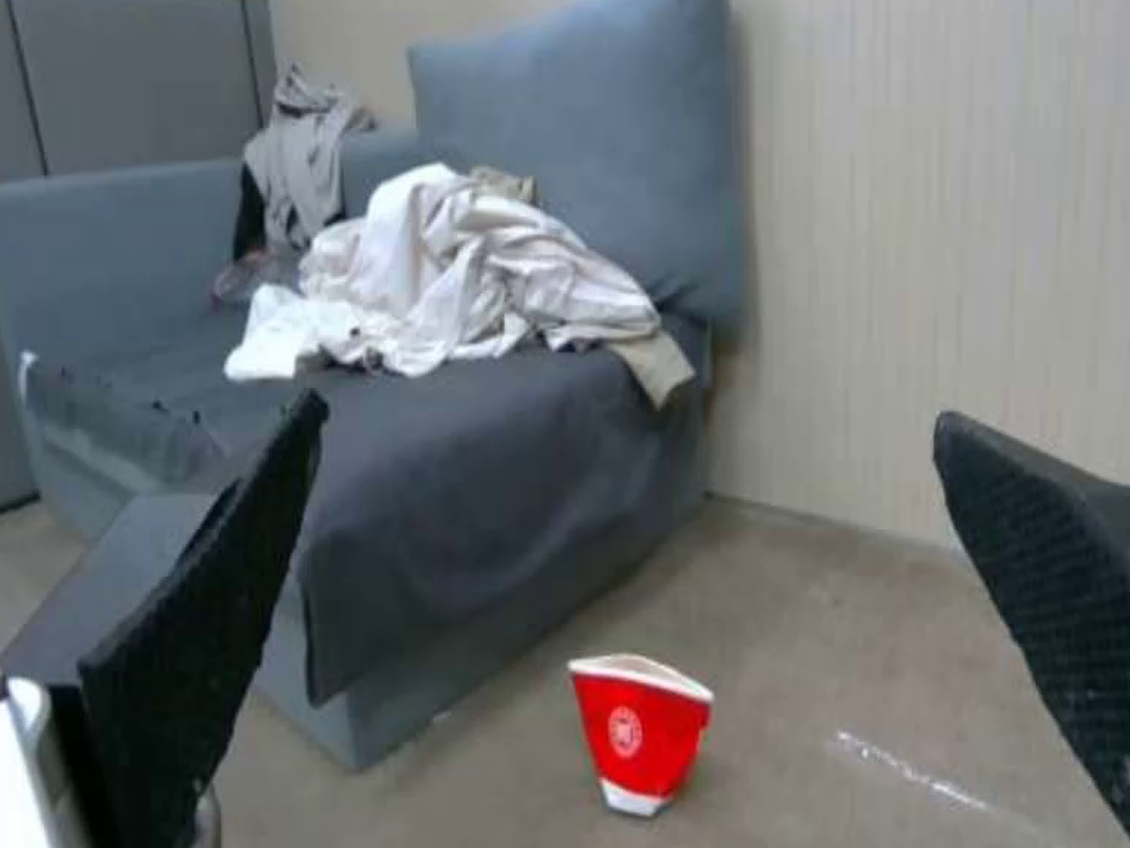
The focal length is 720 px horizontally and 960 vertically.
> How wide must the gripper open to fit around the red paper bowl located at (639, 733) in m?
Best guess: 0.131 meters.
